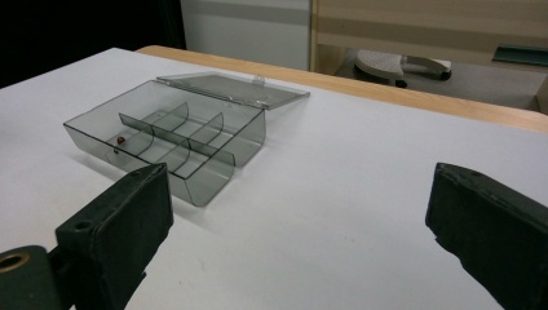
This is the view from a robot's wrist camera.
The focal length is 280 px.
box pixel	column 168, row 138
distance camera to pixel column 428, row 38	126 centimetres
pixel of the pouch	not in view
